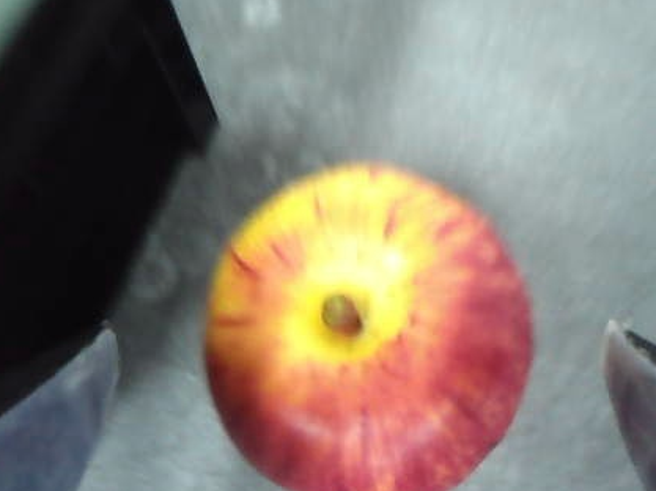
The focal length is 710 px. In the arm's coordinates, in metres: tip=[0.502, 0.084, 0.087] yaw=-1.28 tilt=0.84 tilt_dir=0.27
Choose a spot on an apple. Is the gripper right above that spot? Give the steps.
Apple: at (370, 332)
Going straight down, the gripper lands at: (368, 345)
Gap right in the picture ≈ 0.001 m
Gap up in the picture ≈ 0.002 m
Picture right, in the arm's axes = (cos(yaw), sin(yaw)) = (cos(-1.28), sin(-1.28)) = (0.287, -0.958)
Picture up, in the arm's axes = (-sin(yaw), cos(yaw)) = (0.958, 0.287)
Move = gap right × picture right + gap up × picture up = 0.001 × (0.287, -0.958) + 0.002 × (0.958, 0.287) = (0.002, 0.000) m
Target = tip + move = (0.502, 0.084) + (0.002, 0.000) = (0.504, 0.084) m
Distance to move = √(0.002² + 0.000²) = 0.002 m
Lined up (within 0.02 m)? 0.002 < 0.02, so yes
